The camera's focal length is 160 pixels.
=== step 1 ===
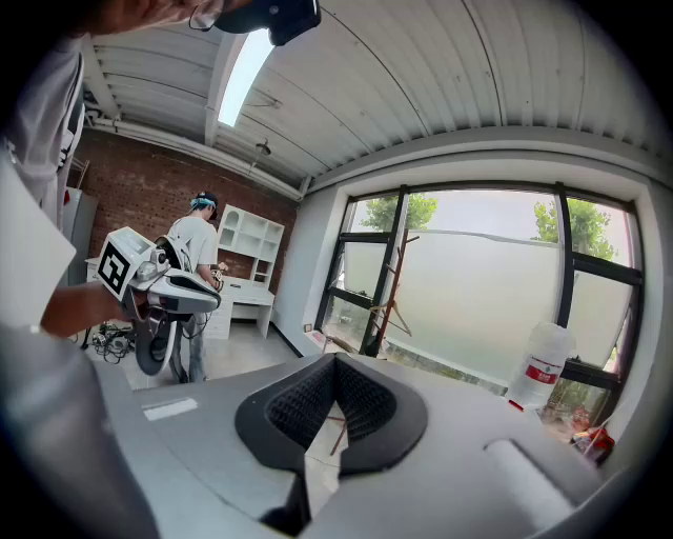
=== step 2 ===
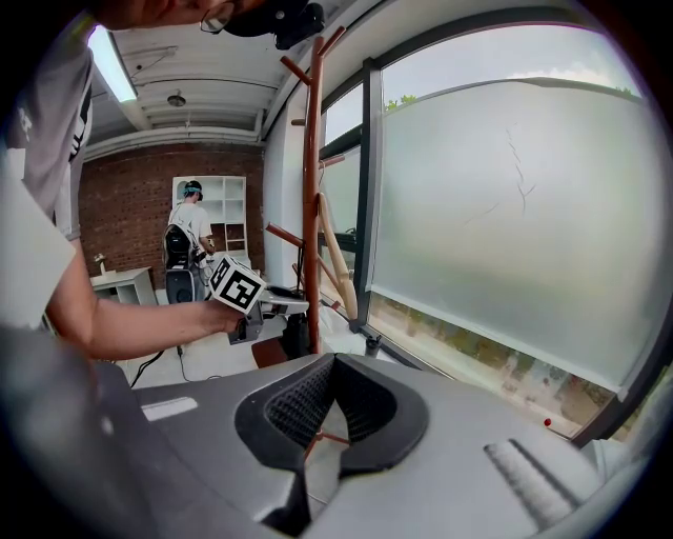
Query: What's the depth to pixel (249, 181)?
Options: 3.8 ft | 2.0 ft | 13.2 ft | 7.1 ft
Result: 7.1 ft
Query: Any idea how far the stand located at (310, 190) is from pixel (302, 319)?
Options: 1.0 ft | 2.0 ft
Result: 1.0 ft
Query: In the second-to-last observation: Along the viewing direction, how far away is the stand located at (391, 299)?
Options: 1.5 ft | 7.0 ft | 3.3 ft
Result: 3.3 ft
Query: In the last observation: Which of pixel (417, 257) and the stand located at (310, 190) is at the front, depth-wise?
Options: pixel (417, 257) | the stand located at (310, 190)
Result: the stand located at (310, 190)
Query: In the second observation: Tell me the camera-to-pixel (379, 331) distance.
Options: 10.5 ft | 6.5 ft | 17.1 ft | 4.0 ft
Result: 4.0 ft
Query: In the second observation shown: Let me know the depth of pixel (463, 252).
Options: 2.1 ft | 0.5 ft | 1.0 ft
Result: 2.1 ft
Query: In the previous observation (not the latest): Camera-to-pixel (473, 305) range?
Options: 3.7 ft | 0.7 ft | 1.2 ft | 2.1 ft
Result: 3.7 ft
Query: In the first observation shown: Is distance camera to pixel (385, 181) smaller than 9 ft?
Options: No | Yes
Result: Yes
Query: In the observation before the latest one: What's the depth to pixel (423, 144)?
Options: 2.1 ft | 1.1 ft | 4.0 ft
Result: 4.0 ft
